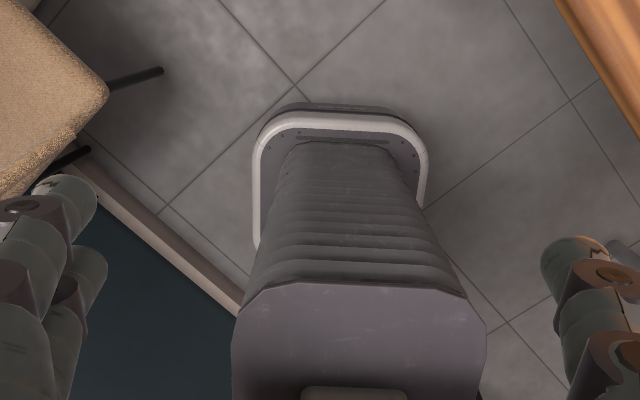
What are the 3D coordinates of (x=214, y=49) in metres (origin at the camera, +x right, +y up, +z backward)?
(-0.312, 0.445, -1.241)

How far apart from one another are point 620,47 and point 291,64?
0.904m

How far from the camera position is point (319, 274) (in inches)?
20.74

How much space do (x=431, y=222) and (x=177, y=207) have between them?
879 millimetres

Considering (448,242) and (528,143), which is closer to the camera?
(528,143)

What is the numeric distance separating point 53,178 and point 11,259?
47 mm

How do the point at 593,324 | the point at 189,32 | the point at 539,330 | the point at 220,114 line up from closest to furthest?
the point at 593,324 < the point at 189,32 < the point at 220,114 < the point at 539,330

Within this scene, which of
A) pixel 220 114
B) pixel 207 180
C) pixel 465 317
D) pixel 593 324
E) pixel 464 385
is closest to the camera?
pixel 593 324

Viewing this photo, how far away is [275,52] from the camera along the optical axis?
1243mm

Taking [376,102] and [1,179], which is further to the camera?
[376,102]

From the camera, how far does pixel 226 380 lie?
1278 millimetres

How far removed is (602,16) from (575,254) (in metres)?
0.505

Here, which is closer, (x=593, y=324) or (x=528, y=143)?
(x=593, y=324)

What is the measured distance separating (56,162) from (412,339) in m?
1.116

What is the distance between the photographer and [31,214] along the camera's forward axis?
94 millimetres

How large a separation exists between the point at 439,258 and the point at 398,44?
848 mm

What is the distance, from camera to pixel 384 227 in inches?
25.29

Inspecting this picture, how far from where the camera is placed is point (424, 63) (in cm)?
125.2

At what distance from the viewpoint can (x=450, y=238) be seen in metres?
1.484

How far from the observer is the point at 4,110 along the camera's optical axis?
32.88 inches

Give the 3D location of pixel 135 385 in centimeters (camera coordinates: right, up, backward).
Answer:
(-45.2, -45.5, -102.9)

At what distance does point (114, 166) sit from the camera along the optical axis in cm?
138.7

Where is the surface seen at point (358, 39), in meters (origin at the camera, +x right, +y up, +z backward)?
(0.112, 0.469, -1.227)
